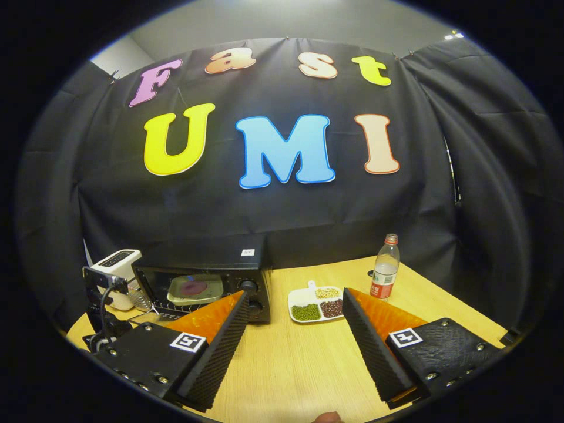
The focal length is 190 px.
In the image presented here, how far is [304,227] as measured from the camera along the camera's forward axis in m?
0.735

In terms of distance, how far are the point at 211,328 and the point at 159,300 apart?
47.7cm

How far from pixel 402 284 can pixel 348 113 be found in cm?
78.6

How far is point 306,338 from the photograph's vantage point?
340mm

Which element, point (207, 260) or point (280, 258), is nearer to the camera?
point (207, 260)

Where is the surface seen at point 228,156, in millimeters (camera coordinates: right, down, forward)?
(-202, -235, 664)

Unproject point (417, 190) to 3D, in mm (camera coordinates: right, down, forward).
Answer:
(653, -120, 738)

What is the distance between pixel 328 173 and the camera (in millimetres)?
706

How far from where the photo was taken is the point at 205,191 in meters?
0.680

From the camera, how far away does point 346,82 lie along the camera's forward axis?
0.633 metres

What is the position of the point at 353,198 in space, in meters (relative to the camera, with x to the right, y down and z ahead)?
(0.295, -0.063, 0.732)

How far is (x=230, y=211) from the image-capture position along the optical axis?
70.2 cm

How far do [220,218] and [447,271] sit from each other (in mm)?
1222

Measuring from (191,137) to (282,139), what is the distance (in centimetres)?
36.4

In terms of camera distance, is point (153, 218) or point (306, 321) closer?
point (306, 321)

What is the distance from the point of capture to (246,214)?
709 millimetres

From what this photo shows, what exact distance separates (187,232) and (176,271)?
353 millimetres

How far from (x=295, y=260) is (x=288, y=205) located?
262 mm

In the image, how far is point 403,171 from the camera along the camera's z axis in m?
0.725

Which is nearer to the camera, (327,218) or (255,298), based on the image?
(255,298)

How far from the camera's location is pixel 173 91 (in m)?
0.573
